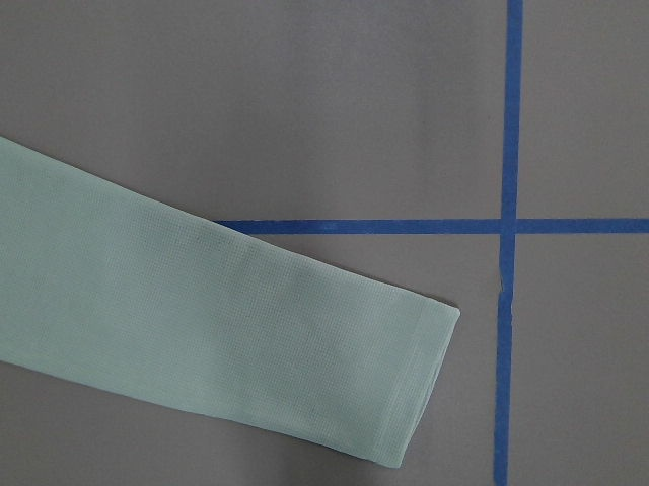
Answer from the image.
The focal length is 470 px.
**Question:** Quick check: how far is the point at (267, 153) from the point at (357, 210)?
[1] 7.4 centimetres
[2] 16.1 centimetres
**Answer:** [1]

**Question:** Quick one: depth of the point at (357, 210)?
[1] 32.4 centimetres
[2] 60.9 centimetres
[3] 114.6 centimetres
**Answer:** [1]

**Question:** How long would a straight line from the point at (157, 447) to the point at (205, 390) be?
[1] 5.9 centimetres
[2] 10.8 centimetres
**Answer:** [1]

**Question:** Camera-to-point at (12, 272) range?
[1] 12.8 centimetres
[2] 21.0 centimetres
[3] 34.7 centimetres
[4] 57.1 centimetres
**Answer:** [3]

